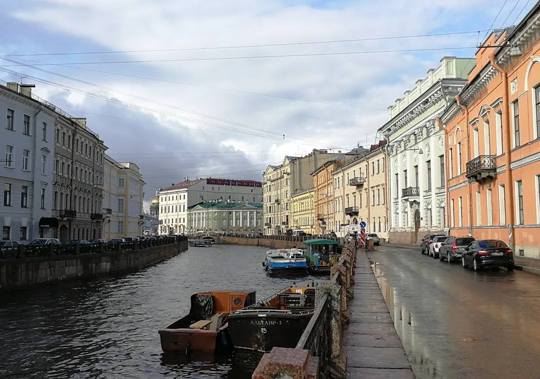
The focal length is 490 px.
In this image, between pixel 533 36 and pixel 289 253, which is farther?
pixel 289 253

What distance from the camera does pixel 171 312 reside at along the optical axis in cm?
1989

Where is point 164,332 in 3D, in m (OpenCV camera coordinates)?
(-2.80, 3.78, 13.02)

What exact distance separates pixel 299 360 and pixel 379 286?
14.9m

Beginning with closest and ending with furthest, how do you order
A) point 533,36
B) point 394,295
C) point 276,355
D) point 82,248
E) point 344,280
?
point 276,355
point 344,280
point 394,295
point 533,36
point 82,248

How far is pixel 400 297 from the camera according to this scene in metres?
15.1

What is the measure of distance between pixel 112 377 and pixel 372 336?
6169 mm

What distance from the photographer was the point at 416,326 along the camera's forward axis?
34.1 ft

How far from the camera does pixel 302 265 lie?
39688mm

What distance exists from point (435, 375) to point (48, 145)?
42252 mm

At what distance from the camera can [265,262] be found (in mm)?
47844

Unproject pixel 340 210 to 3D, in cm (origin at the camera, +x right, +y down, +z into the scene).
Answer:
(1141, 339, 7919)

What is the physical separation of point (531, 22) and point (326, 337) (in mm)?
23826

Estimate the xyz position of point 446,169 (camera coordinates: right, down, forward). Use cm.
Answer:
(1575, -174, 4375)

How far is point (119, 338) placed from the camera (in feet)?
49.0

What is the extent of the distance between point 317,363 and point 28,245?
27.0 m

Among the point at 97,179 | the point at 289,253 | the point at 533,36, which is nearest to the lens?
the point at 533,36

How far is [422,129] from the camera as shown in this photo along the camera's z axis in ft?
164

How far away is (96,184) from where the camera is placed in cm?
5938

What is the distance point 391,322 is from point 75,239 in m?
47.4

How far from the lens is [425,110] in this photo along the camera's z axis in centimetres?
4884

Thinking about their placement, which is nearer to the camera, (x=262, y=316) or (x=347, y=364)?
(x=347, y=364)

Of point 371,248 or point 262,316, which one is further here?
point 371,248
